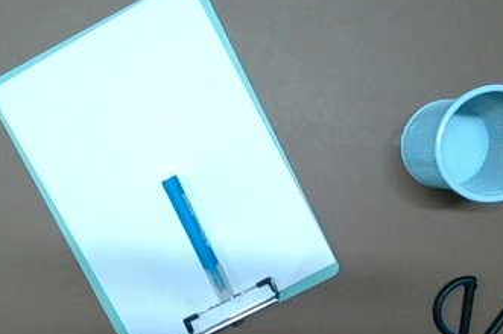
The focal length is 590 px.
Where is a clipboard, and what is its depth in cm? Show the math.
Pixel: (139, 102)
Opposite edges: (89, 29), (236, 323)
Span in the image = √((236 − 89)² + (323 − 29)²) = 329 px
Actual span ≈ 30.6 cm
Distance from the camera = focal length × actual span / span in the image = 590 × 30.6 / 329 = 54.9 cm
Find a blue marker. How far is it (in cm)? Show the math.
Pixel: (172, 187)
Opposite edges: (168, 178), (228, 297)
Span in the image = √((228 − 168)² + (297 − 178)²) = 133 px
Actual span ≈ 12.7 cm
Distance from the camera = focal length × actual span / span in the image = 590 × 12.7 / 133 = 56.3 cm
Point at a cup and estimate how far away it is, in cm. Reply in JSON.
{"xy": [480, 144], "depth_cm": 53.7}
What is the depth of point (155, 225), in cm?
56.2
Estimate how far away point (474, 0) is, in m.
0.527
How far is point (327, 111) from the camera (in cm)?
54.5
